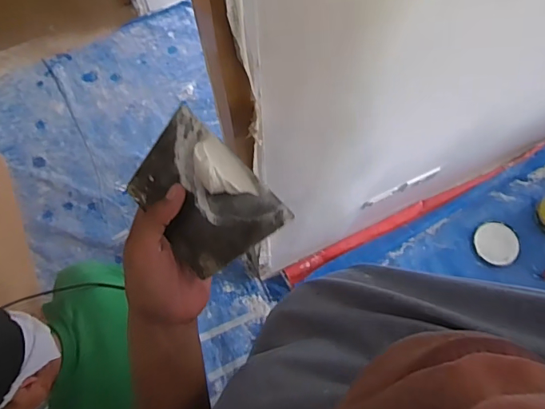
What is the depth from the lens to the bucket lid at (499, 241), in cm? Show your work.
Edge pixels: (473, 244), (519, 244)
Actual size parallel to the image plane ≈ 17.3 cm
Size in the image = 519 − 473 = 46 px
Focal length ≈ 440 px
Distance = focal length × actual size / size in the image = 440 × 17.3 / 46 = 165.5 cm
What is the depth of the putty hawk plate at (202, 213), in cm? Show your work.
Edge pixels: (173, 114), (283, 225)
Actual size parallel to the image plane ≈ 13.3 cm
Size in the image = √((283 − 173)² + (225 − 114)²) = 156 px
Distance = focal length × actual size / size in the image = 440 × 13.3 / 156 = 37.5 cm
